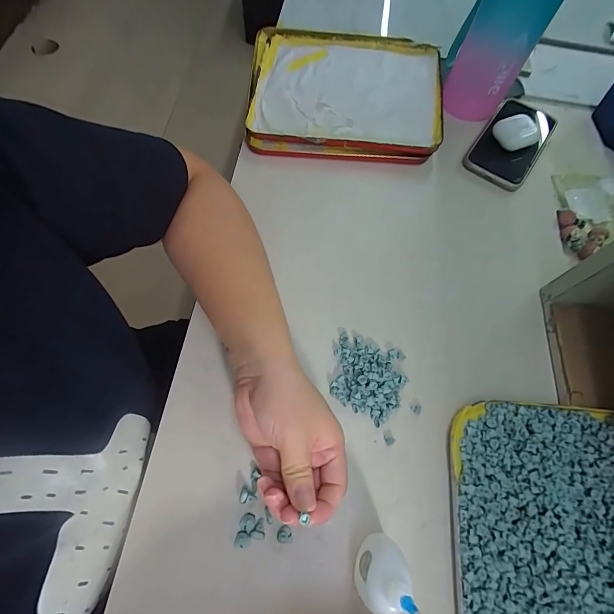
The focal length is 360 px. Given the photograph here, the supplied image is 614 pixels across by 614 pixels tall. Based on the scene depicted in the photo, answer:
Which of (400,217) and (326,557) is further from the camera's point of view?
(400,217)

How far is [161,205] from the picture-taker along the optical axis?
341 mm

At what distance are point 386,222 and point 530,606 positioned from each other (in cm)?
40.9

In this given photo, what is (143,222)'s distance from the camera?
0.344 meters

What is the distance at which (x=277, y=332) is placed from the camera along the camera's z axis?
28.8cm

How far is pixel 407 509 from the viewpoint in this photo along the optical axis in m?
0.308

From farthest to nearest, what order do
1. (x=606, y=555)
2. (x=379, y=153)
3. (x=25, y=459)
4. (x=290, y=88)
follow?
(x=290, y=88) → (x=379, y=153) → (x=606, y=555) → (x=25, y=459)

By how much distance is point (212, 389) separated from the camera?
0.333 metres

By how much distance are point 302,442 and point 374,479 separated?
0.104 meters

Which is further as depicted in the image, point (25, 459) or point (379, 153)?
point (379, 153)

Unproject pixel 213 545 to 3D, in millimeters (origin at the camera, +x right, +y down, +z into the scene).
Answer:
(-75, 191, 286)

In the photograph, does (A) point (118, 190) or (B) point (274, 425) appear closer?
(B) point (274, 425)

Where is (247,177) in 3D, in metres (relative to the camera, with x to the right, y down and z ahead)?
(-0.079, -0.172, 0.473)

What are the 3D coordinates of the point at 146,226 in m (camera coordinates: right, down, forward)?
(-0.156, -0.078, 0.346)

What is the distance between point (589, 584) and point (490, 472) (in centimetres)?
9.0

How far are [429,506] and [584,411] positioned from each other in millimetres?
167

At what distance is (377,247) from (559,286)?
0.721 feet

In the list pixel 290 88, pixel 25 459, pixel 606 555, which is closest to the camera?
pixel 25 459

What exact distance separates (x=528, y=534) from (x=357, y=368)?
0.607ft

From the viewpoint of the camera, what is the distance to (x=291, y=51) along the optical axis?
0.557 m

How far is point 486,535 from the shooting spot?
285 mm

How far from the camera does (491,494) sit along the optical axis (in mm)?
295

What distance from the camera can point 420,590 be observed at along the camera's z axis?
284mm
